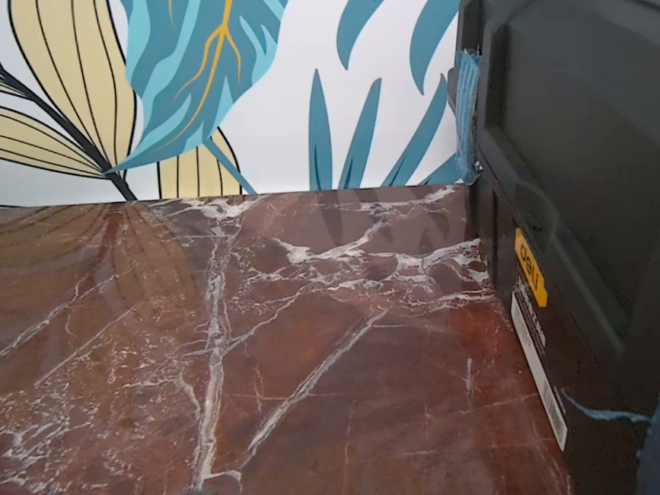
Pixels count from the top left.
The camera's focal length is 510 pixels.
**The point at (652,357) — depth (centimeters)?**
11.6 cm

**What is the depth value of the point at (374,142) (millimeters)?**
495 mm

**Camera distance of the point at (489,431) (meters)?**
0.254 m

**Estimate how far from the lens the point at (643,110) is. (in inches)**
5.1 in

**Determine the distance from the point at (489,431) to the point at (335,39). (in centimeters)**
33.5 cm

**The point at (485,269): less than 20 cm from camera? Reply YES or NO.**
NO

